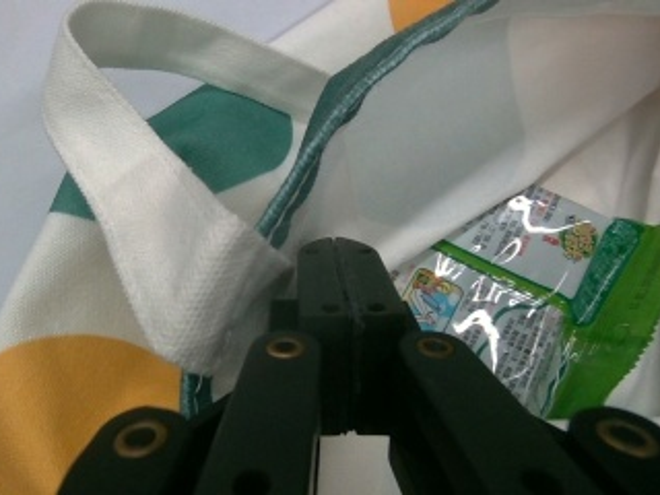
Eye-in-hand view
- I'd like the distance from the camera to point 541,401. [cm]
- Approx. 16.8 cm
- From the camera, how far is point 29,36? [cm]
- Approx. 22.0 cm
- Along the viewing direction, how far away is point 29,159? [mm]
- Approx. 201 mm
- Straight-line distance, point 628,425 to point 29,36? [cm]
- Approx. 28.5 cm
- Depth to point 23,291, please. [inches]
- Approx. 4.4 in
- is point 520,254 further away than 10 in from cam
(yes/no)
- No
